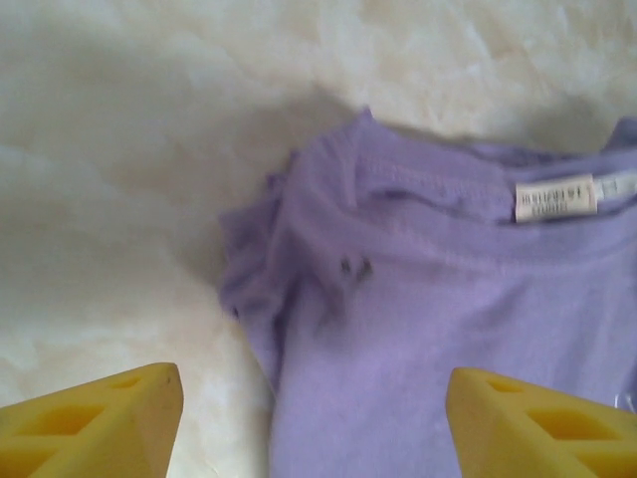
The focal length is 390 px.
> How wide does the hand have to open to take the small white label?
1.7 centimeters
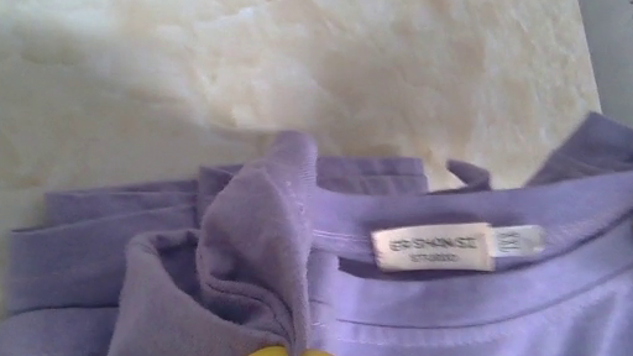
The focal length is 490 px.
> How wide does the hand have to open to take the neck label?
1.6 centimeters
